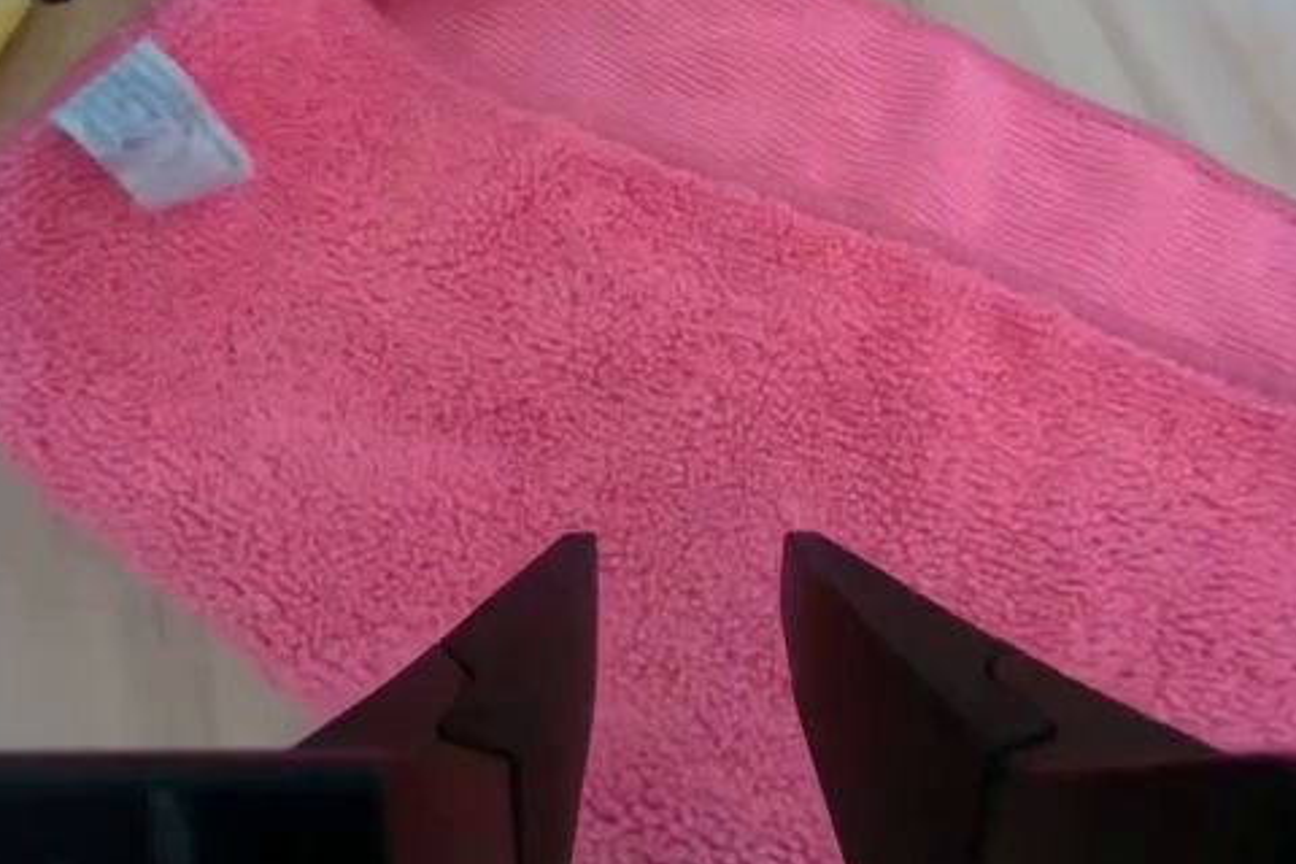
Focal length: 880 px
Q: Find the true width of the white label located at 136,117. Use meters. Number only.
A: 0.028
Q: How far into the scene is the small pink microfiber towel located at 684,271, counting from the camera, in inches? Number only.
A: 6.7
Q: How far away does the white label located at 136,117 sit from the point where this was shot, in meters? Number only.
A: 0.150
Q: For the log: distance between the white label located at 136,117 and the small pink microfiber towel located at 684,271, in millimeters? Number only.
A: 101
